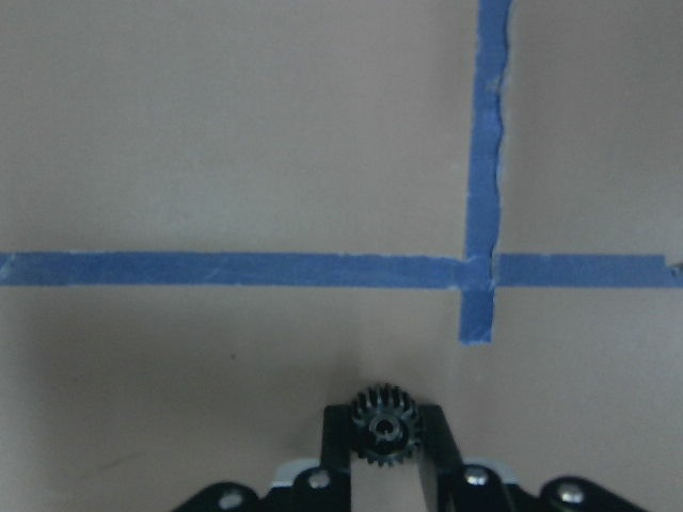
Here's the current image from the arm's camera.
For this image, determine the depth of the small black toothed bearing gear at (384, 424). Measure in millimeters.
143 millimeters.
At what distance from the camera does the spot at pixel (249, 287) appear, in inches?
I'd estimate 5.8 inches.
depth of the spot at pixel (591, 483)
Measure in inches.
4.1 inches or so.
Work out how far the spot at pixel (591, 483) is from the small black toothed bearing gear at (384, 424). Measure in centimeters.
About 5.6 centimeters.
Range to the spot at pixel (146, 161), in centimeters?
14.0 centimeters from the camera.
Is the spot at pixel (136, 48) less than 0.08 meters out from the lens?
no
